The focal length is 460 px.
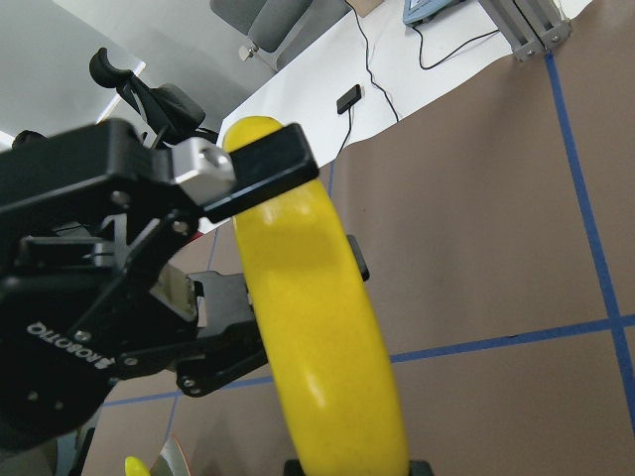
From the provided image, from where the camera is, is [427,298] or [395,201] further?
[395,201]

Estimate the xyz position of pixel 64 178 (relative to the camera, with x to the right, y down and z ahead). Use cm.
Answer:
(-6.9, -1.6, 12.4)

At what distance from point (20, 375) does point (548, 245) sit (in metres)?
0.477

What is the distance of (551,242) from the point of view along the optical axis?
483 millimetres

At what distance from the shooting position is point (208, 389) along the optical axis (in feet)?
0.660

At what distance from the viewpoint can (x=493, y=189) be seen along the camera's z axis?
1.858 feet

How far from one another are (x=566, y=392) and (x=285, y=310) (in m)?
0.379

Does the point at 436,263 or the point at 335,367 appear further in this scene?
the point at 436,263

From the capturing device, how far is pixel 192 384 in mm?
197

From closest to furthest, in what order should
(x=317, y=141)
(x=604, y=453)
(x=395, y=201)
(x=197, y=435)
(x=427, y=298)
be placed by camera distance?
(x=604, y=453) → (x=427, y=298) → (x=395, y=201) → (x=197, y=435) → (x=317, y=141)

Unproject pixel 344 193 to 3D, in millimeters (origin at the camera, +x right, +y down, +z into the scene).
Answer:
(47, -74, 797)

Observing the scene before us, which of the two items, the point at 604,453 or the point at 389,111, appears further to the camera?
the point at 389,111

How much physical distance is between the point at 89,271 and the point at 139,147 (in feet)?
0.158

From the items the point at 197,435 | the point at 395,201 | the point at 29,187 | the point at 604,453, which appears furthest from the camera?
the point at 197,435

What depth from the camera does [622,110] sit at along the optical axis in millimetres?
485

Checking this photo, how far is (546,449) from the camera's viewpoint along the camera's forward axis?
0.406m

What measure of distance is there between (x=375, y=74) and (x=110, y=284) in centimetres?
104.5

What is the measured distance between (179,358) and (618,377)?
14.91 inches

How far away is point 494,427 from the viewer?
44.8 centimetres

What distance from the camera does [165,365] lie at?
0.190 meters

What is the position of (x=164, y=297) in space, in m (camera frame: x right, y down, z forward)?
(-0.058, 0.023, 0.171)

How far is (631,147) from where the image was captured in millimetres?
461

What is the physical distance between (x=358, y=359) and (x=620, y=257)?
1.301 feet
